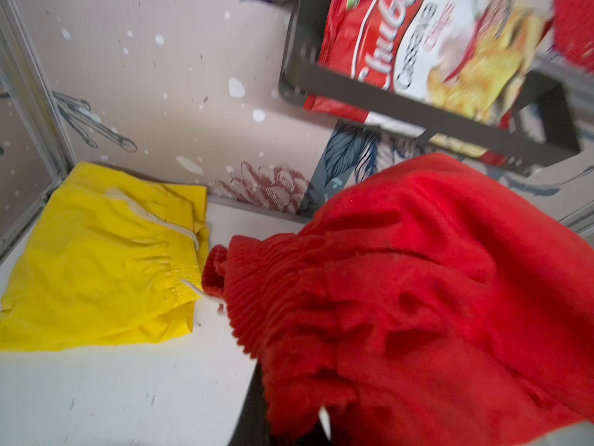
> For this image, determine the depth of the folded bright yellow cloth shorts at (94, 262).
A: 702 millimeters
B: 372 millimeters
B
> Of the spot at (313, 204) and the spot at (183, 85), which is a longer way from the camera?
A: the spot at (183, 85)
B: the spot at (313, 204)
B
> From this vantage point, how far off is the spot at (359, 139)?
A: 1193 millimeters
B: 796 millimeters
C: 1788 millimeters
D: 531 millimeters
D
> Which is the closer of the two, the spot at (76, 309) or the spot at (251, 385)?
A: the spot at (251, 385)
B: the spot at (76, 309)
A
> Give me the depth of the spot at (87, 310).
A: 344 millimeters
B: 186 millimeters
A
> Does the spot at (130, 212) lie beyond 250 millimeters of the camera?
A: No
B: Yes
B
> Give the 3D distance separating the folded bright yellow cloth shorts at (94, 262) and the spot at (183, 85).
A: 629 millimeters
B: 883 millimeters
C: 447 millimeters
D: 318 millimeters
D
